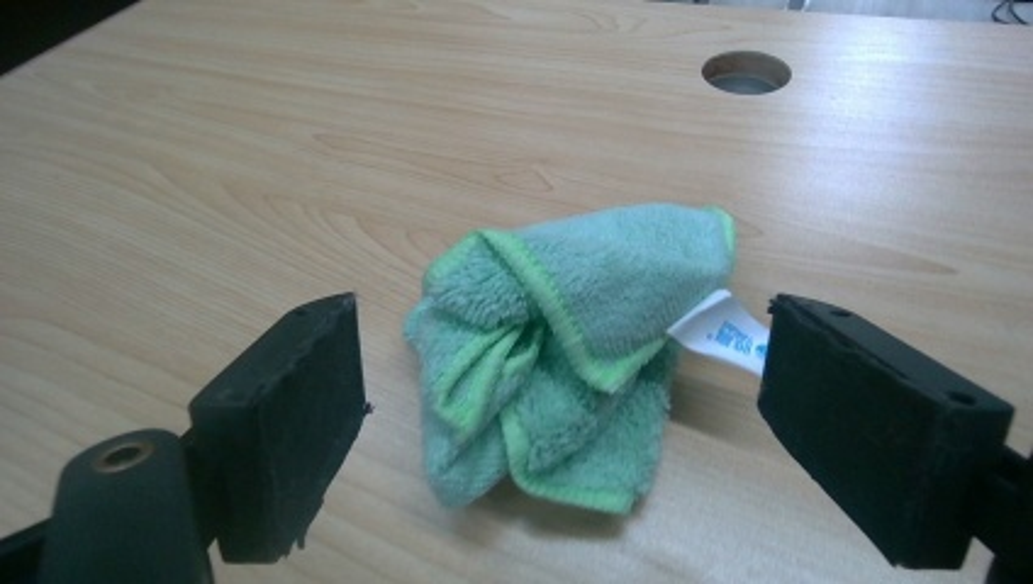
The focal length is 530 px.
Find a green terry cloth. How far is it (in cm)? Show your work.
Location: (556, 298)
Endpoints: (559, 500), (572, 218)
Size in the image = √((572 − 559)² + (500 − 218)²) = 282 px
Actual size ≈ 8.5 cm
Distance from the camera = focal length × actual size ÷ size in the image = 530 × 8.5 ÷ 282 = 16.0 cm
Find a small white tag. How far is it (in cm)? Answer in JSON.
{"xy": [715, 332], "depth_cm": 16.4}
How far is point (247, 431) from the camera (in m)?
0.063
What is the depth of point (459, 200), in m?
0.267
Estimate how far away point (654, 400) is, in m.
0.173
